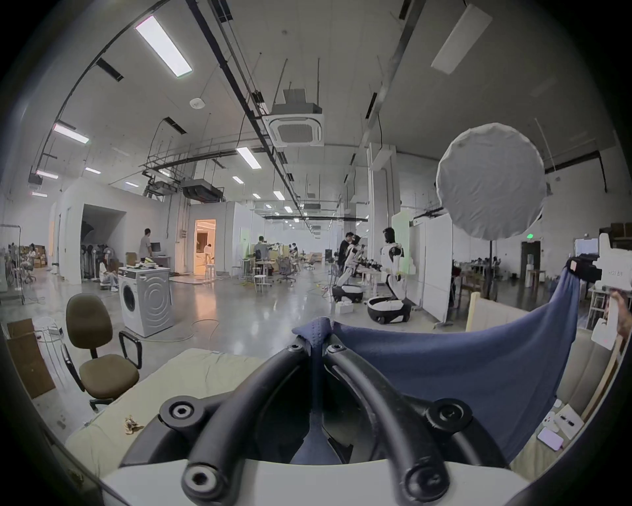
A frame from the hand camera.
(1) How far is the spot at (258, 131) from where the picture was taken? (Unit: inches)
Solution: Roughly 128.9 in from the viewpoint.
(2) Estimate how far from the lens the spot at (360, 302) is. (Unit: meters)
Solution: Roughly 3.924 m.
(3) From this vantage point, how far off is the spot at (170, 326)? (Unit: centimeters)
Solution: About 198.3 cm from the camera.
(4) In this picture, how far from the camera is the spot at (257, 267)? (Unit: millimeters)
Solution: The depth is 5923 mm.
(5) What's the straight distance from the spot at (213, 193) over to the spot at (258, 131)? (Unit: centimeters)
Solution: Looks like 390.3 cm.
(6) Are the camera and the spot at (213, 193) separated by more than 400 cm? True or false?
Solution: true
